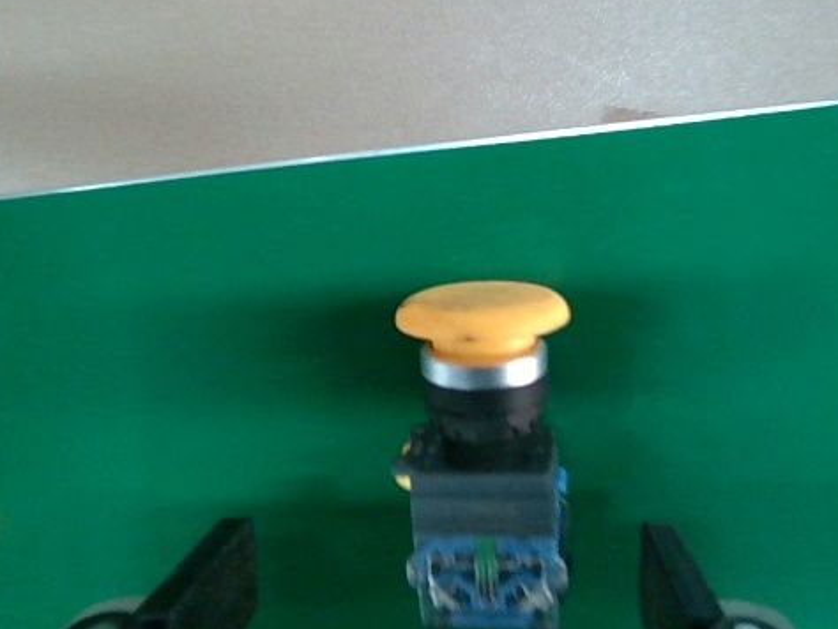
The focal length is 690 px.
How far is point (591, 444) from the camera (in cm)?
17.4
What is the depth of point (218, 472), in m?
0.183
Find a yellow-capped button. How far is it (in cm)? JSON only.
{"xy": [481, 322], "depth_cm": 14.8}
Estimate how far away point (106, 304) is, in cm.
17.9
